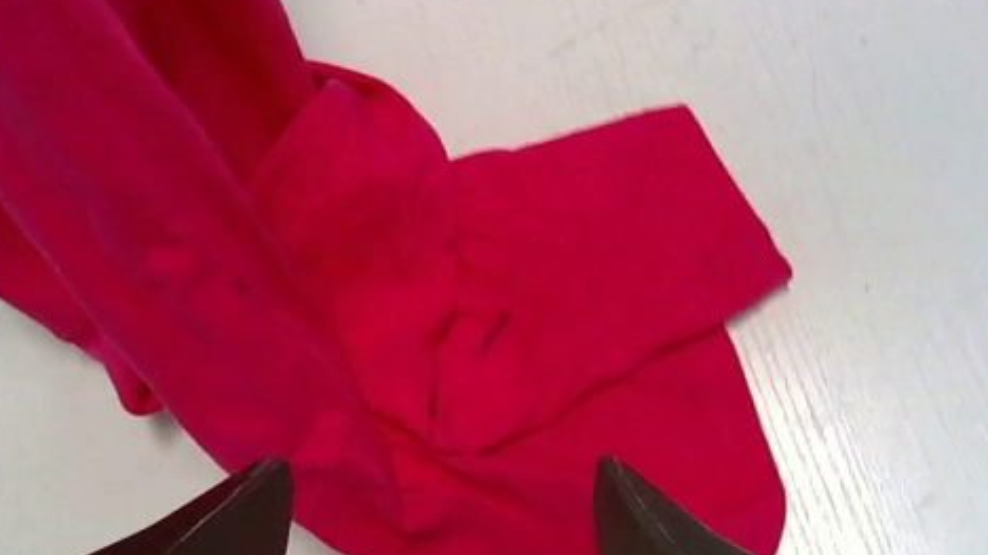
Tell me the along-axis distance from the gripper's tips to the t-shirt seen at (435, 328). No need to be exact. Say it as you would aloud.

fifteen centimetres

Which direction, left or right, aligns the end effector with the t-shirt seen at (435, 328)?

left

